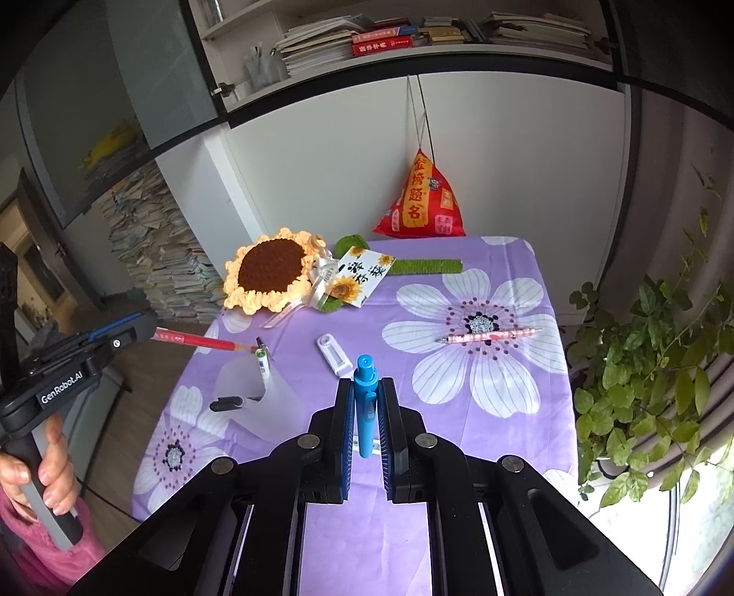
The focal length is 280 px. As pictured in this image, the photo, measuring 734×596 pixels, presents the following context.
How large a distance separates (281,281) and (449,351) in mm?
288

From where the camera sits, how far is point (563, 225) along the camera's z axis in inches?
23.75

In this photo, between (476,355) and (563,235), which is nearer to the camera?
(476,355)

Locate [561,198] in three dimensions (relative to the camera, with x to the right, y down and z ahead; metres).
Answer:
(0.507, -0.295, 0.554)

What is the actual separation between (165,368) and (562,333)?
1848mm

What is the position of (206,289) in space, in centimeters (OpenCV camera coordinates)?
(-74.2, -10.9, 117.5)

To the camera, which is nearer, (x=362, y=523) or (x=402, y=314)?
(x=362, y=523)

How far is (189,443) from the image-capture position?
323 millimetres

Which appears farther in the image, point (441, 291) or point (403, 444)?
point (441, 291)

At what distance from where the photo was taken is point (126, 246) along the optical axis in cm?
107.0

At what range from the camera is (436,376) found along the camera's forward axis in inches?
12.78

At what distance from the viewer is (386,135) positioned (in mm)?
559

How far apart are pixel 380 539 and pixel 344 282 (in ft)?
1.170

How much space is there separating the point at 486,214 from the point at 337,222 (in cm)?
40.8

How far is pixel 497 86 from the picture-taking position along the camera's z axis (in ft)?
1.334

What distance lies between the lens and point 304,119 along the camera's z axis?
1.815ft

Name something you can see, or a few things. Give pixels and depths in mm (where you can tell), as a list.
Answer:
- red pen (207, 342)
- blue pen (366, 404): 115 mm
- translucent cup (271, 404): 258 mm
